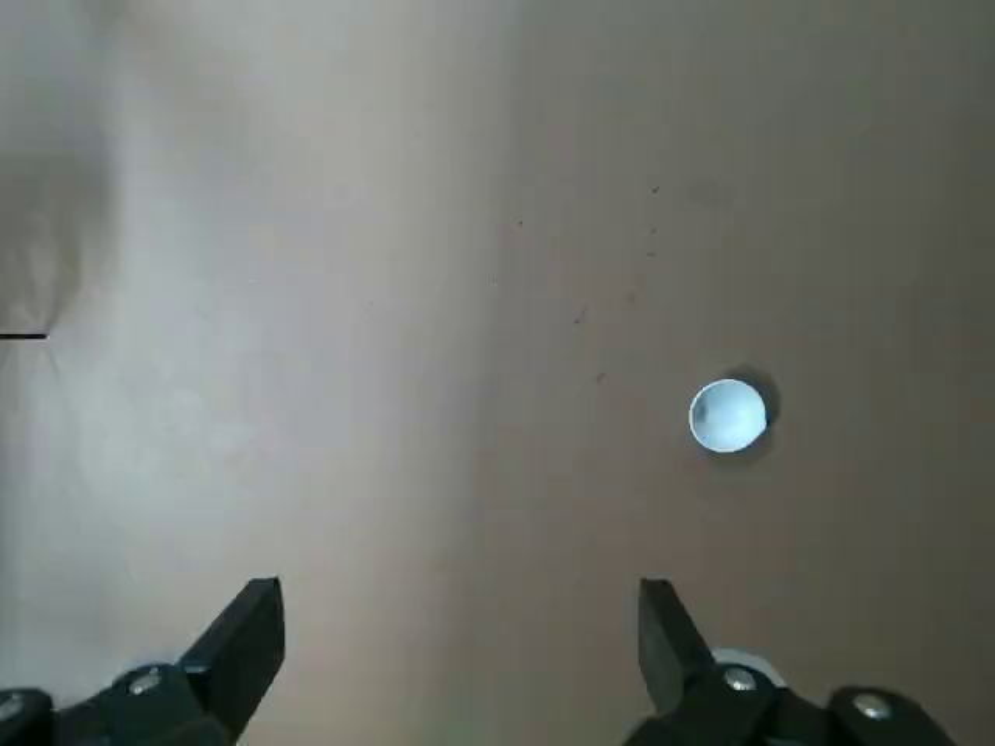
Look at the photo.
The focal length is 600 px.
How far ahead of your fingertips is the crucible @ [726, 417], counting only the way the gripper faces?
Around 0.389 m

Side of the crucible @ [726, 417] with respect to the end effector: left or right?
Right

